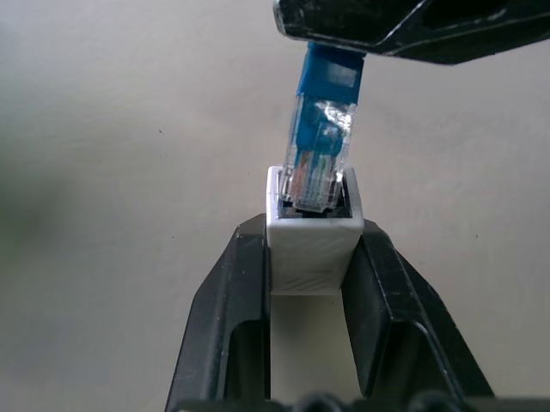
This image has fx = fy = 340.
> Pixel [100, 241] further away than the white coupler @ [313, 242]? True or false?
true
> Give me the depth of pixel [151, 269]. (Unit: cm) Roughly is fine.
~10 cm
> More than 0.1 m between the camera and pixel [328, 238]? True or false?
false
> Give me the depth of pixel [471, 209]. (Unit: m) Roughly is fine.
~0.12 m
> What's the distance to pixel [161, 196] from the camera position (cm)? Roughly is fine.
~11 cm
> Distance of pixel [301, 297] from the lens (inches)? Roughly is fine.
~4 in
